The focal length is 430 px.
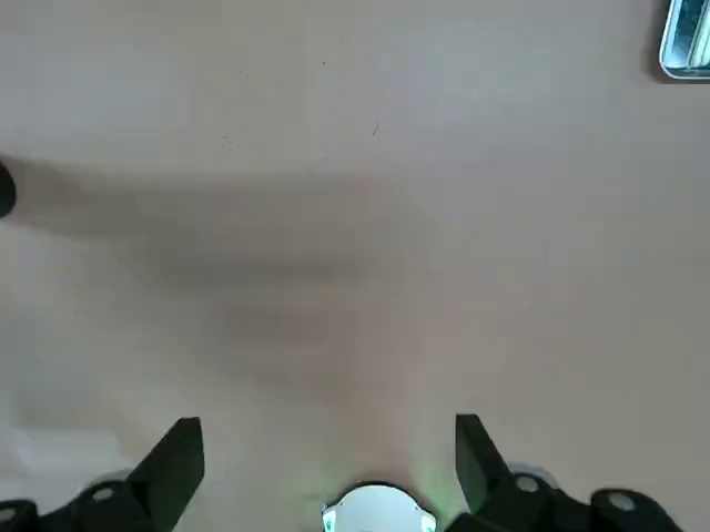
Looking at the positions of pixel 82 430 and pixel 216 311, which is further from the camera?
pixel 82 430

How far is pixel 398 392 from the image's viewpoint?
640 millimetres

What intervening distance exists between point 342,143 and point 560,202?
284 mm

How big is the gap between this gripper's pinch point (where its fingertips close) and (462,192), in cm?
43.9

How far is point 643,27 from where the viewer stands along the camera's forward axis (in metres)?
0.472

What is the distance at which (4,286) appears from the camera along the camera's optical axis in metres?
0.637

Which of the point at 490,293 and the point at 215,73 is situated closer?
the point at 215,73

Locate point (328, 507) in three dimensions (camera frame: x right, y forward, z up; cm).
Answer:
(-4.6, 71.9, -40.4)

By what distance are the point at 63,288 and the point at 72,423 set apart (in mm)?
246

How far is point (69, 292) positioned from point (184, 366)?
0.201 meters

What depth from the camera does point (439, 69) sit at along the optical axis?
50.1 centimetres

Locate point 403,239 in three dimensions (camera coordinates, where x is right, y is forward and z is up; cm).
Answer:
(6.2, 56.8, 3.7)

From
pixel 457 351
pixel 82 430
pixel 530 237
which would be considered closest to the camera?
pixel 530 237

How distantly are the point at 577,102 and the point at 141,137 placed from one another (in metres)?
0.541

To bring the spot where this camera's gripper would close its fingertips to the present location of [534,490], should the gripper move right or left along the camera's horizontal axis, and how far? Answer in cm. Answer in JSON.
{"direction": "right", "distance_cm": 4.7}

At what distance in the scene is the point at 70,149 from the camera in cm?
56.5

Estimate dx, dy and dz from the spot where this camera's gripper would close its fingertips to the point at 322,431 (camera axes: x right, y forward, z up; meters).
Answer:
(-0.045, 0.518, -0.203)

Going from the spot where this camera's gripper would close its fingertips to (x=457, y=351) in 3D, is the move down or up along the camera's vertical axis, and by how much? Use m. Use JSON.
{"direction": "down", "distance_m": 0.065}

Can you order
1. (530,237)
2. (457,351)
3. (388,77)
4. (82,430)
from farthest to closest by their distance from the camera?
(82,430) → (457,351) → (530,237) → (388,77)

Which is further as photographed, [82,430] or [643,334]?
[82,430]

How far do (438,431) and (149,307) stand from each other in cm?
47.3

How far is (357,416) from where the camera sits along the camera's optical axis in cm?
66.0

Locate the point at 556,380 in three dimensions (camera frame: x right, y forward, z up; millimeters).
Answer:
(287, 614, -162)

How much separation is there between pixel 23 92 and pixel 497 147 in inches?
23.76

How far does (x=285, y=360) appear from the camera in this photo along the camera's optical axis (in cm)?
63.9

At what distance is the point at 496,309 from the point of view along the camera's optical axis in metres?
0.587

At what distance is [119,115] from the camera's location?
1.793 ft
